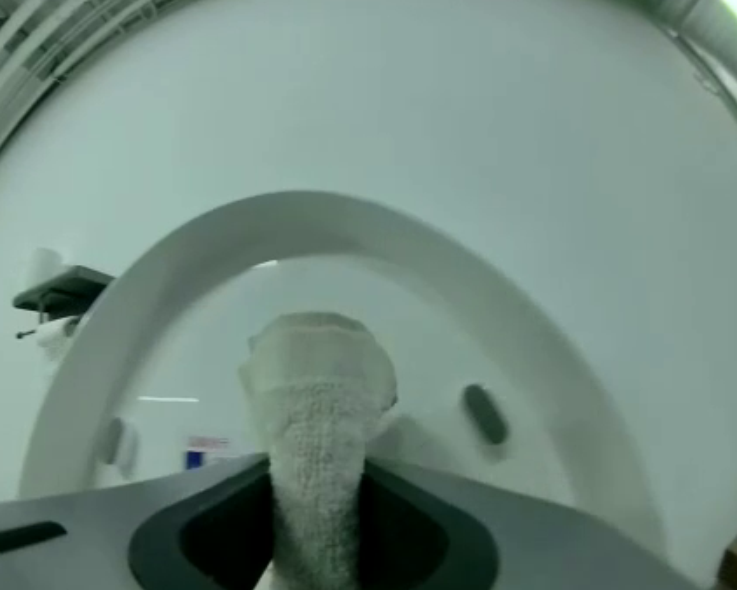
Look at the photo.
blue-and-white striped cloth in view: No
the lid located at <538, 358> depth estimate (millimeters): 143
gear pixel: No gear in this image
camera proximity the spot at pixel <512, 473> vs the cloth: cloth
